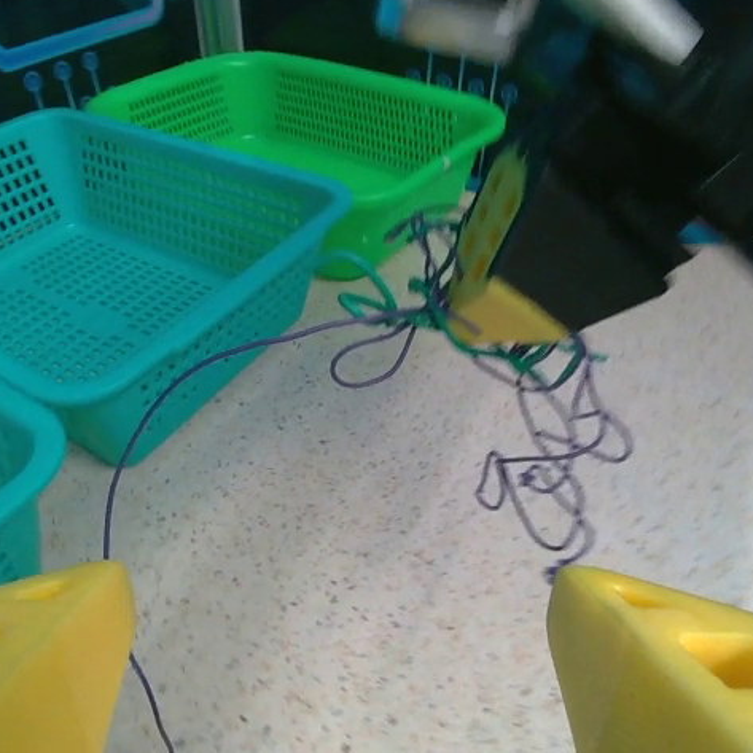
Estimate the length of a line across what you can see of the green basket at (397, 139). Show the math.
Physical span ≈ 38.0 cm
Edge pixels: (96, 98), (462, 189)
Apparent span = √((462 − 96)² + (189 − 98)²) = 377 px
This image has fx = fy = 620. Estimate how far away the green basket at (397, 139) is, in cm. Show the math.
Depth = focal length × physical span / apparent span = 620 × 38.0 / 377 = 62.5 cm
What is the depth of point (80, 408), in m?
0.296
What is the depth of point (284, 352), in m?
0.475
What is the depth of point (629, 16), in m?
0.165
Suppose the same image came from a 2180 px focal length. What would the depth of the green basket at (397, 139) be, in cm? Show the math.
Depth = focal length × physical span / apparent span = 2180 × 38.0 / 377 = 219.7 cm
